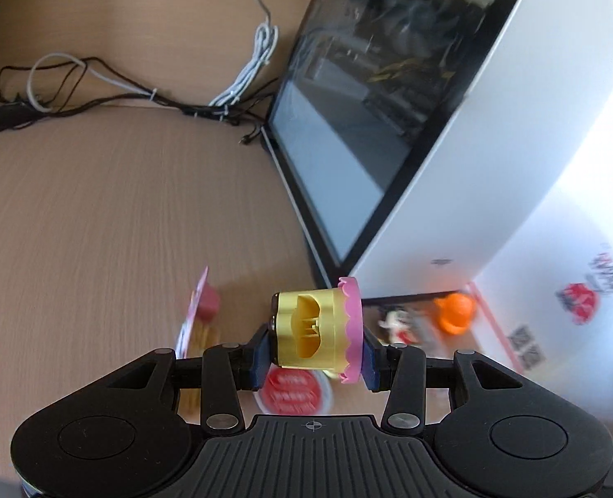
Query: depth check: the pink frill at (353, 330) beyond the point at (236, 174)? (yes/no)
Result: no
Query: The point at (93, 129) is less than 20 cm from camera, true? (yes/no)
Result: no
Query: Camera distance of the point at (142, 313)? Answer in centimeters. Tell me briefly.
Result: 23.0 cm from the camera.
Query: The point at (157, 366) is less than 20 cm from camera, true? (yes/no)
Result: yes
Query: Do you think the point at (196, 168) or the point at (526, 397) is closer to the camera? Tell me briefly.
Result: The point at (526, 397).
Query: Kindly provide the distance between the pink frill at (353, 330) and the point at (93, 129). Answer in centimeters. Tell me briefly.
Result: Approximately 50.0 cm.
